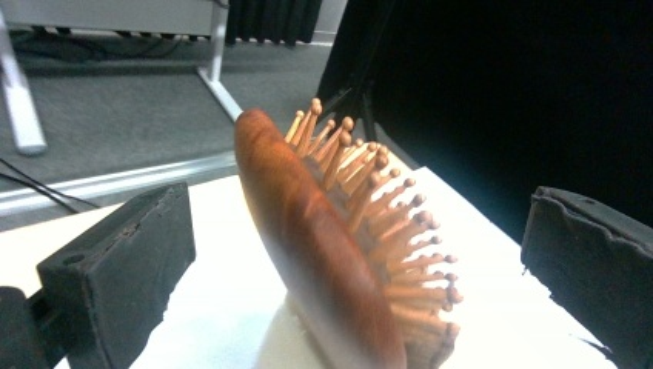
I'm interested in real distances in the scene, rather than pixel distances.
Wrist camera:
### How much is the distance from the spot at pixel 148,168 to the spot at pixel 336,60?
81.6 centimetres

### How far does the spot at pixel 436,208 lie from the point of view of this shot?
45.6 centimetres

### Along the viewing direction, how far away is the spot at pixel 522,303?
37.7 centimetres

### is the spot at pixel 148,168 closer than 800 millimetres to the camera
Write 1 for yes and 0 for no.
0

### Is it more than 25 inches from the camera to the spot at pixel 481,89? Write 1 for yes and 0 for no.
1

